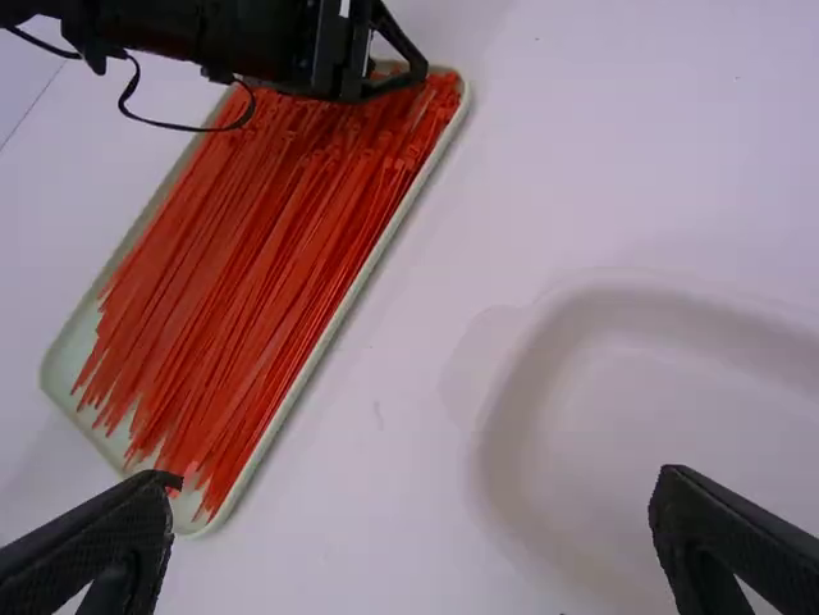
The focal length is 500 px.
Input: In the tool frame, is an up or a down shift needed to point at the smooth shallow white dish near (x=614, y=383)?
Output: down
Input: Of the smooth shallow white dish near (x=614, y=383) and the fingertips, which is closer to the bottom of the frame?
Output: the fingertips
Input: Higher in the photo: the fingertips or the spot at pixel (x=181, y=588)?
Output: the fingertips
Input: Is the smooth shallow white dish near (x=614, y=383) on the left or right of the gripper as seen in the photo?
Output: right
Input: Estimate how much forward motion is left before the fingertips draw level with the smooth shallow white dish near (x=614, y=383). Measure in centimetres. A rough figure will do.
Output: 14
